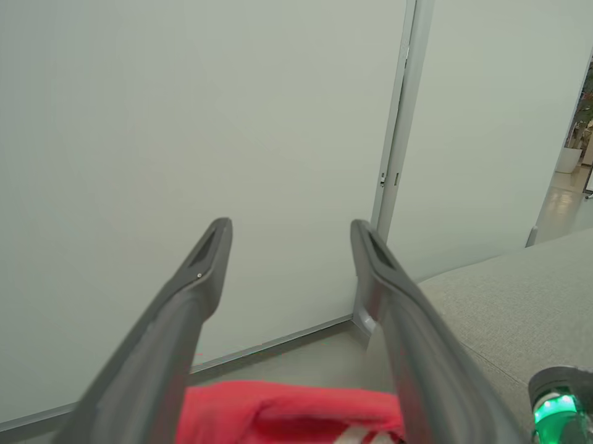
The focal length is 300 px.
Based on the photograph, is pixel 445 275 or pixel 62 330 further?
pixel 445 275

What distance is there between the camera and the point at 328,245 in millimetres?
759

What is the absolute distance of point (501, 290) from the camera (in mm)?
552

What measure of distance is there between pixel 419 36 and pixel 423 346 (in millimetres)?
791

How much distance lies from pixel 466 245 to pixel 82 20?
1.207 meters

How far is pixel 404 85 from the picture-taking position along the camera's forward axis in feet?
2.356

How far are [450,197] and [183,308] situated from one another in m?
1.017

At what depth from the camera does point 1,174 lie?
37.9cm

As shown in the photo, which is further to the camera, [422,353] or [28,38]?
[28,38]

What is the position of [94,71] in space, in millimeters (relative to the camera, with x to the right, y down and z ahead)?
(-276, -207, 387)

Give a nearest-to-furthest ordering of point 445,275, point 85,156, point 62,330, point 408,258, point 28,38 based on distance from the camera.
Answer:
point 28,38 → point 85,156 → point 62,330 → point 445,275 → point 408,258

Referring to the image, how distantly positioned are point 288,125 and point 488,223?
920 millimetres

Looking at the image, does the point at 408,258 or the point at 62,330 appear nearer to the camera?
the point at 62,330

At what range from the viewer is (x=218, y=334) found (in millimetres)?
675

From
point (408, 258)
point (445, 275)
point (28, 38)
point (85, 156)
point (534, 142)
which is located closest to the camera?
point (28, 38)

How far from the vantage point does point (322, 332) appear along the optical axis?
3.031 ft

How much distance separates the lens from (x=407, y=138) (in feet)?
2.538

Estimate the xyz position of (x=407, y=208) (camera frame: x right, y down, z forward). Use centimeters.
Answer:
(31.6, -4.1, 86.8)

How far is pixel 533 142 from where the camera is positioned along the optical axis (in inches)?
43.13

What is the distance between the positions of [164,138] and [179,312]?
0.468 m

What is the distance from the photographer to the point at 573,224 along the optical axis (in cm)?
255.6

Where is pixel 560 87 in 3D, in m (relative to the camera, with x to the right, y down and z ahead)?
(0.951, -0.483, 1.069)

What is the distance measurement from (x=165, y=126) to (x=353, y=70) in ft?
1.284
